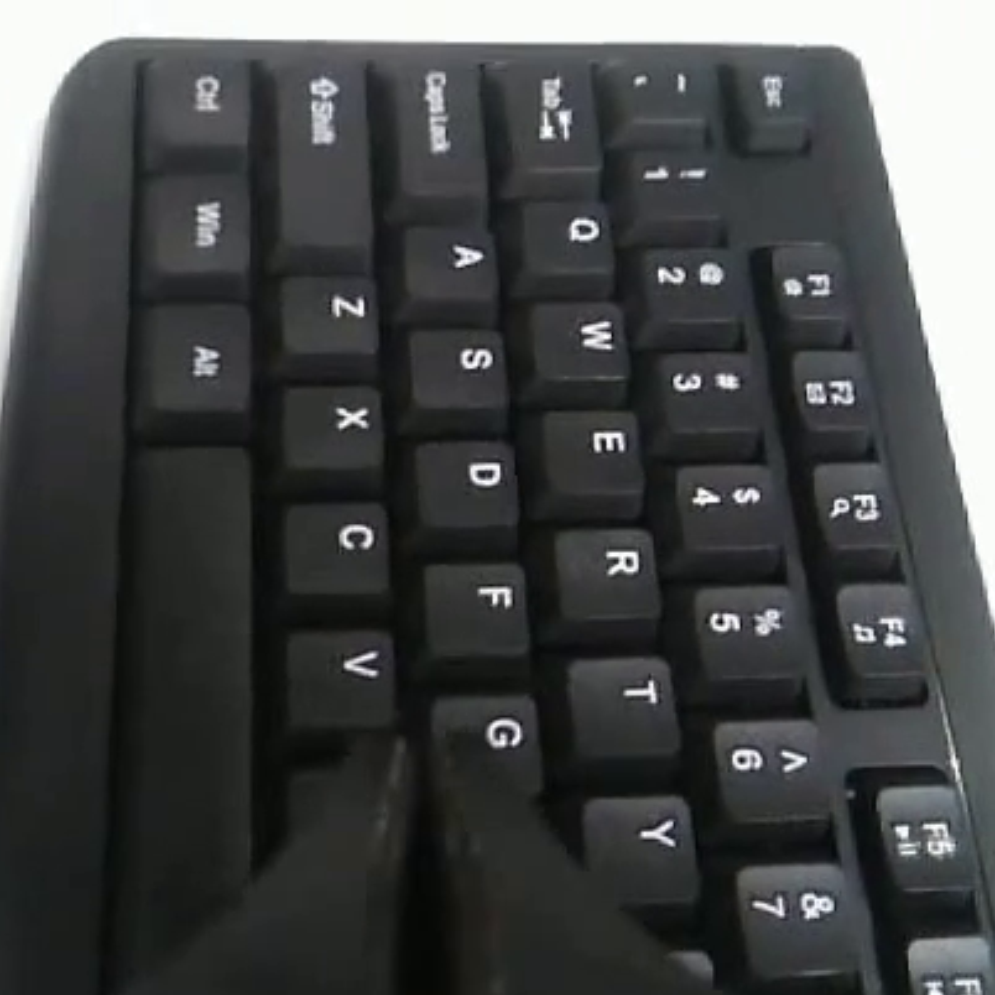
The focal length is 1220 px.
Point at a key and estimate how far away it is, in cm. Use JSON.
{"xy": [194, 347], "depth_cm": 18.0}
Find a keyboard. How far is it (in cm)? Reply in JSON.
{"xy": [469, 389], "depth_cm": 18.0}
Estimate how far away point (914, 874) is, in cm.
15.8
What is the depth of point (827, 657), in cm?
17.1
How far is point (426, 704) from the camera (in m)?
0.16
